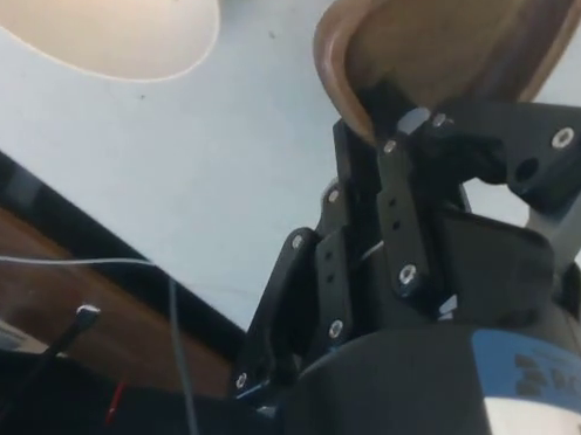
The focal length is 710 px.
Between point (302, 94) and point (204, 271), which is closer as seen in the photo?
point (302, 94)

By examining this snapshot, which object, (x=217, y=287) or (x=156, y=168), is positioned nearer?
(x=156, y=168)

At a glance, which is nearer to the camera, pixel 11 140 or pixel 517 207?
pixel 517 207

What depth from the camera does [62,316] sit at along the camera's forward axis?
1059 mm

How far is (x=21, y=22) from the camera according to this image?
12.43 inches

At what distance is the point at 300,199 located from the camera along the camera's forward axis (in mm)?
498

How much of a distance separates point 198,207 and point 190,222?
34 millimetres

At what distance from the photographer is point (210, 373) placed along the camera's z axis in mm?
1116

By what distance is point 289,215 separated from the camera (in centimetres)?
52.3

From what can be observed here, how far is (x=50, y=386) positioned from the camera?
138.2 centimetres

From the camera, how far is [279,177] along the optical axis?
47.8 cm

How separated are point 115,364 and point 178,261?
2.149 ft

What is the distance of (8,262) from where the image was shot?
889mm

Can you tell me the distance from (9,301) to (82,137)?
0.64 metres

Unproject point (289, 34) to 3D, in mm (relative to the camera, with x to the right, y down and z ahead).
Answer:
(0, -90, 353)

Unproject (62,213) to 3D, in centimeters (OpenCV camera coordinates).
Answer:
(-24.5, -0.4, 76.8)

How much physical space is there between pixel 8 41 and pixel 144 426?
104.3 centimetres

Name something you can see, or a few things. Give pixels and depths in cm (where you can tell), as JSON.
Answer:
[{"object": "bowl", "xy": [86, 4], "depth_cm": 32.8}, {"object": "cup", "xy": [473, 14]}]
